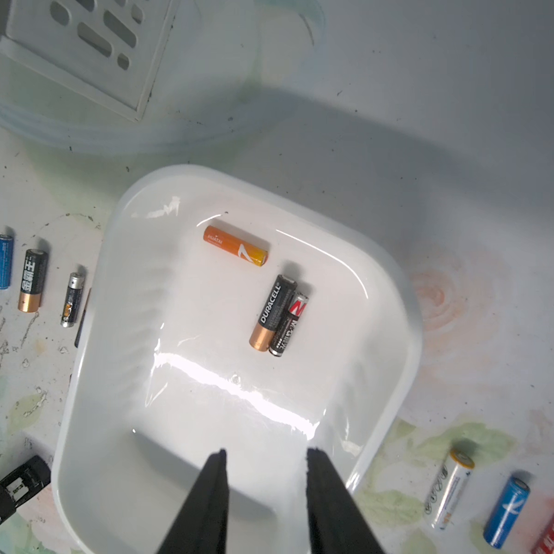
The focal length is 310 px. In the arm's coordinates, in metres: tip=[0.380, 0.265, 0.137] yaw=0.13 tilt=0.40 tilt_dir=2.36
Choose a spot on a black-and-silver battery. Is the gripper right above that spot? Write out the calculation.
Black-and-silver battery: pixel (77, 281)
Going straight down, the gripper lands at: (305, 337)
Offset right in the image ≈ -0.186 m
Offset up in the image ≈ 0.029 m
Image right, in the arm's axes = (cos(yaw), sin(yaw)) = (cos(0.13), sin(0.13)) = (0.992, 0.130)
Image up, in the arm's axes = (-sin(yaw), cos(yaw)) = (-0.130, 0.992)
Move = offset right × image right + offset up × image up = -0.186 × (0.992, 0.130) + 0.029 × (-0.130, 0.992) = (-0.188, 0.005) m
Target = tip + move = (0.380, 0.265) + (-0.188, 0.005) = (0.192, 0.270) m
Length of the move = √((-0.188)² + 0.005²) = 0.188 m
Lined up (within 0.02 m)? 0.188 ≥ 0.02, so no
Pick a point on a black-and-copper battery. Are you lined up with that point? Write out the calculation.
Black-and-copper battery: pixel (34, 258)
Going straight down, the gripper lands at: (305, 337)
Offset right in the image ≈ -0.221 m
Offset up in the image ≈ 0.046 m
Image right, in the arm's axes = (cos(yaw), sin(yaw)) = (cos(0.13), sin(0.13)) = (0.992, 0.130)
Image up, in the arm's axes = (-sin(yaw), cos(yaw)) = (-0.130, 0.992)
Move = offset right × image right + offset up × image up = -0.221 × (0.992, 0.130) + 0.046 × (-0.130, 0.992) = (-0.225, 0.017) m
Target = tip + move = (0.380, 0.265) + (-0.225, 0.017) = (0.155, 0.282) m
Length of the move = √((-0.225)² + 0.017²) = 0.226 m
Lined up (within 0.02 m)? 0.226 ≥ 0.02, so no
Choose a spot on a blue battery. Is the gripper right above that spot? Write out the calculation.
Blue battery: pixel (3, 241)
Going straight down, the gripper lands at: (305, 337)
Offset right in the image ≈ -0.253 m
Offset up in the image ≈ 0.059 m
Image right, in the arm's axes = (cos(yaw), sin(yaw)) = (cos(0.13), sin(0.13)) = (0.992, 0.130)
Image up, in the arm's axes = (-sin(yaw), cos(yaw)) = (-0.130, 0.992)
Move = offset right × image right + offset up × image up = -0.253 × (0.992, 0.130) + 0.059 × (-0.130, 0.992) = (-0.259, 0.026) m
Target = tip + move = (0.380, 0.265) + (-0.259, 0.026) = (0.121, 0.291) m
Length of the move = √((-0.259)² + 0.026²) = 0.260 m
Lined up (within 0.02 m)? 0.260 ≥ 0.02, so no
